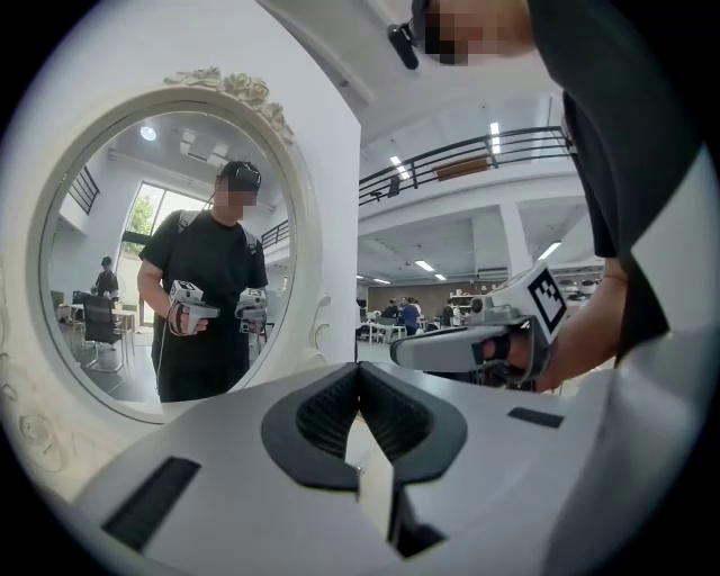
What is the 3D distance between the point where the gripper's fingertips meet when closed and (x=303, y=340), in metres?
0.233

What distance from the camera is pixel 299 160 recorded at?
0.318m

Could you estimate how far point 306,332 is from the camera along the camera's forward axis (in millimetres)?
314

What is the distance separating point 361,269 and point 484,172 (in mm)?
3479

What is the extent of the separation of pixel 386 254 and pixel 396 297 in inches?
59.06

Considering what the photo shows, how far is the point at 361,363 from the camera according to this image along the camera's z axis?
0.331 feet

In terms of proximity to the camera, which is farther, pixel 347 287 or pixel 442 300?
pixel 442 300

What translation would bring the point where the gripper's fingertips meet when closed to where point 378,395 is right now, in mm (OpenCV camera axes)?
(3, 8, -27)

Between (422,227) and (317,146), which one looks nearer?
(317,146)

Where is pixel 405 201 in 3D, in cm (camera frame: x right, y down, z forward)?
(68.7, -121.1, 230.2)

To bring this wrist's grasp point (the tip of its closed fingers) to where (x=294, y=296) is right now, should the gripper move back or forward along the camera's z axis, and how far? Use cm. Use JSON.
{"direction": "forward", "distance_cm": 20.7}

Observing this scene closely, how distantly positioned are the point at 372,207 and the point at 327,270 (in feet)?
8.651

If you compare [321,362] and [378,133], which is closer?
[321,362]

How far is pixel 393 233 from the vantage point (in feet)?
9.174

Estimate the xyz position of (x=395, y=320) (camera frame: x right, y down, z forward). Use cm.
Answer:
(102.6, 100.3, 463.0)

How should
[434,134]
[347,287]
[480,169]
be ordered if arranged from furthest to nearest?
1. [434,134]
2. [480,169]
3. [347,287]

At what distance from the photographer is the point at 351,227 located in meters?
0.538

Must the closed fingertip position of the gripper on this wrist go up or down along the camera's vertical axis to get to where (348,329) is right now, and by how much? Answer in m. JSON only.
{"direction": "down", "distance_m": 0.079}

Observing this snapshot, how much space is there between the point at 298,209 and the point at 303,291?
17.3 centimetres

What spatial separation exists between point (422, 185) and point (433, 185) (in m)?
0.345

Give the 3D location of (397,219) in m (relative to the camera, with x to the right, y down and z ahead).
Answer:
(0.591, -0.980, 2.451)

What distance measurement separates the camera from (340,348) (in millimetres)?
441

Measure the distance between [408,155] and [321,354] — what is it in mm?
4652

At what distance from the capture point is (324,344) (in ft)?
1.237

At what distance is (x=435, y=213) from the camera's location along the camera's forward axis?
2067mm

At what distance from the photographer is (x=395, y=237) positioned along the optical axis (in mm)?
3063

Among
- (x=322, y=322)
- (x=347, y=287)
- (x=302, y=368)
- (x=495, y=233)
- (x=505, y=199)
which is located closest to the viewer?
(x=302, y=368)
